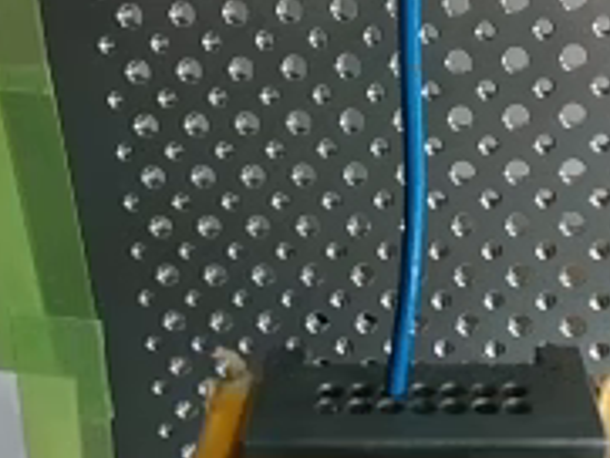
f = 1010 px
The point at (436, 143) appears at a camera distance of 36.8 cm.
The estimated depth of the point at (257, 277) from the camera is 40.2 cm.
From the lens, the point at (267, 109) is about 38.0 cm away.
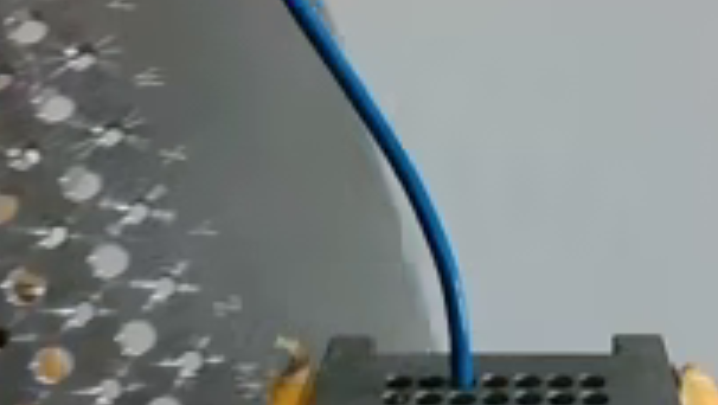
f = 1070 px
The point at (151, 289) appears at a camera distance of 27.0 cm.
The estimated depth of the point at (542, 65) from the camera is 30.4 cm.
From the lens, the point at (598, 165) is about 30.6 cm away.
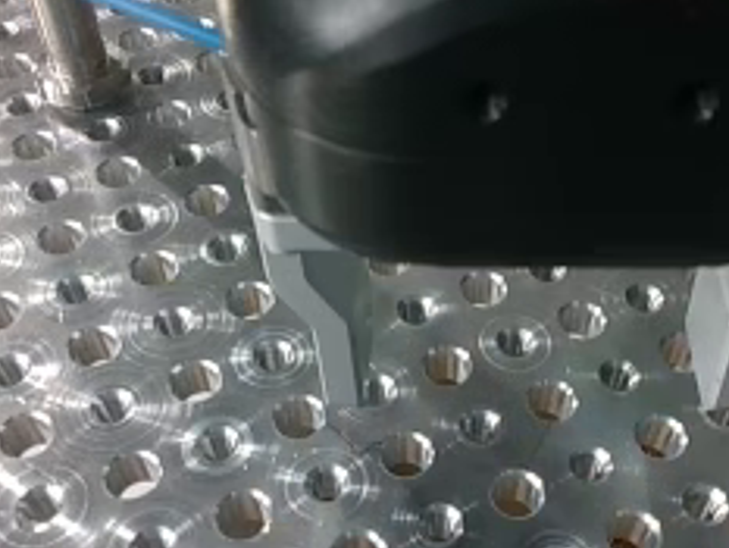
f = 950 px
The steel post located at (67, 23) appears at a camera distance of 20.6 cm.
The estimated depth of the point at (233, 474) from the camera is 15.9 cm.
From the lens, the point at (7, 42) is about 23.4 cm away.
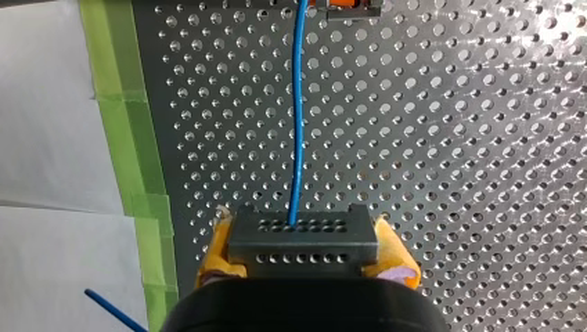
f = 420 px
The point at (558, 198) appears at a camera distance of 35.7 cm.
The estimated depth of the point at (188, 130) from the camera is 38.9 cm.
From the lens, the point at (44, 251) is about 47.4 cm away.
